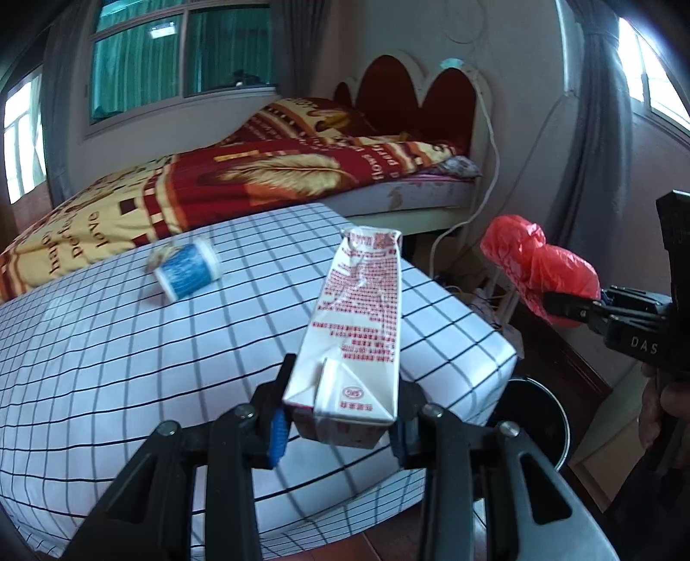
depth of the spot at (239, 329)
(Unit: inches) roughly 11.1 in
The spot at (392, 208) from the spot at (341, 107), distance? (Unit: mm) roughly 1022 mm
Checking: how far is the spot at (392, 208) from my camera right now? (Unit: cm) roughly 80.0 cm
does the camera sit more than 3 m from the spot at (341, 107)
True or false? false
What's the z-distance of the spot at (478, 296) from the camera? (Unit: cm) roughly 100.0 cm
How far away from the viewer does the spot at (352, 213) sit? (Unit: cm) roughly 74.1 cm
